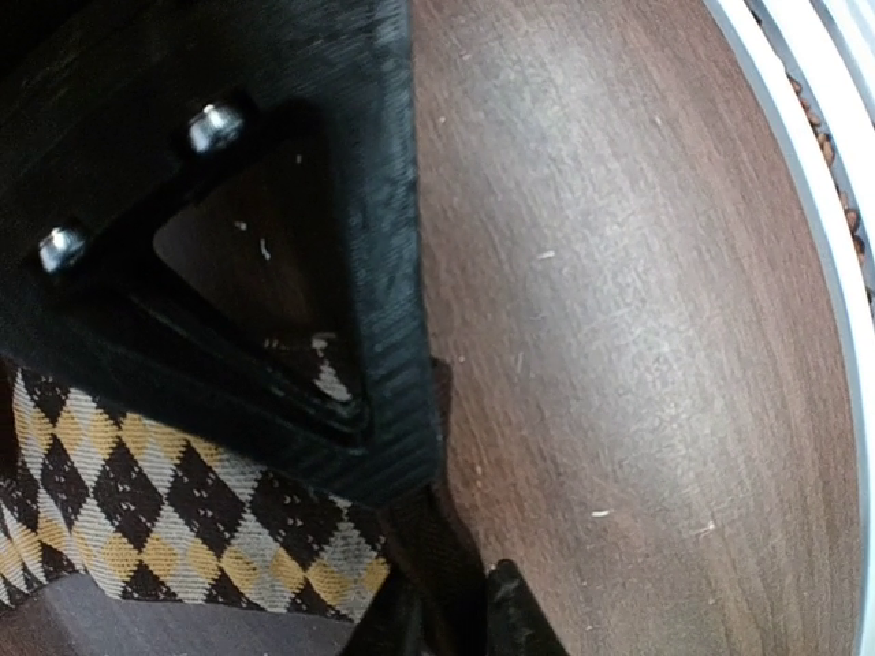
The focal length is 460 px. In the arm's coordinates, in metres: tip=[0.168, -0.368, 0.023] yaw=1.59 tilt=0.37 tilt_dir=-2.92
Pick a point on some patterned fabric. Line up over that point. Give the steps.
Patterned fabric: pixel (116, 498)
Going straight down, the gripper lands at: (454, 580)
Offset right in the image ≈ -0.101 m
Offset up in the image ≈ 0.005 m
Image right, in the arm's axes = (cos(yaw), sin(yaw)) = (cos(1.59), sin(1.59)) = (-0.019, 1.000)
Image up, in the arm's axes = (-sin(yaw), cos(yaw)) = (-1.000, -0.019)
Move = offset right · image right + offset up · image up = -0.101 · (-0.019, 1.000) + 0.005 · (-1.000, -0.019) = (-0.003, -0.101) m
Target = tip + move = (0.168, -0.368) + (-0.003, -0.101) = (0.165, -0.469) m
Length of the move = √((-0.003)² + (-0.101)²) = 0.101 m
Lined up before the move (within 0.02 m)? 0.101 ≥ 0.02, so no
